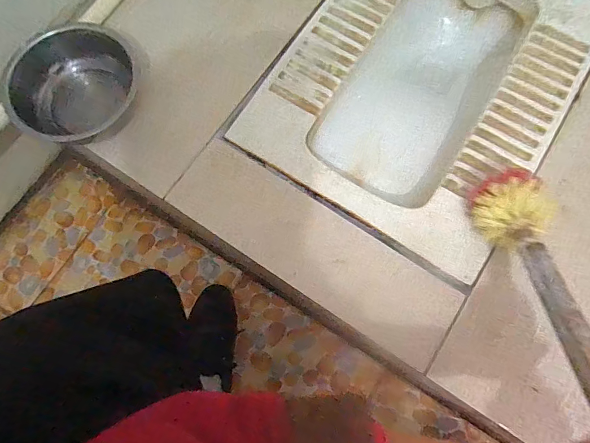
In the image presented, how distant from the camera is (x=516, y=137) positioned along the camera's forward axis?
1.894 feet

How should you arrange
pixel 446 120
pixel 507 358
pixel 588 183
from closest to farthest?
pixel 507 358 < pixel 588 183 < pixel 446 120

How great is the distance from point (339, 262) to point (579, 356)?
0.877 ft

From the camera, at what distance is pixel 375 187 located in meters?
0.63

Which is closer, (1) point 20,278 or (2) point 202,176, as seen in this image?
(2) point 202,176

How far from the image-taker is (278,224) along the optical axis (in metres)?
0.54

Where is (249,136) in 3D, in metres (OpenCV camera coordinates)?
(-0.068, -0.127, 0.571)

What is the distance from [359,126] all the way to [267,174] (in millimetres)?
197

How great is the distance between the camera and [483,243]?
53.0 cm

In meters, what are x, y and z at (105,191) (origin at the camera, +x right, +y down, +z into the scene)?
(-0.376, -0.060, 0.743)

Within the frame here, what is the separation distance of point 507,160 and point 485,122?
0.213ft

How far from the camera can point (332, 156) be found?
626 millimetres

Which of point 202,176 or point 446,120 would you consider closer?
point 202,176

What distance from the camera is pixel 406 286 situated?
0.52 m

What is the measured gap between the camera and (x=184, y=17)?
2.070ft

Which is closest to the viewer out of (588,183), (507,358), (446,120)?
(507,358)

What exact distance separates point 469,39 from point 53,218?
0.89m

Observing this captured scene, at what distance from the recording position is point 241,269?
0.71 metres

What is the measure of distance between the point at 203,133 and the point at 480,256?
1.456 feet

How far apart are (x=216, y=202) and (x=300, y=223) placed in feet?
0.41

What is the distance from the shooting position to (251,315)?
687 millimetres

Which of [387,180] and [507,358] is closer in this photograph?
[507,358]

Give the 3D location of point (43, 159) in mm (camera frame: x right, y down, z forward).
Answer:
(-483, -120, 717)
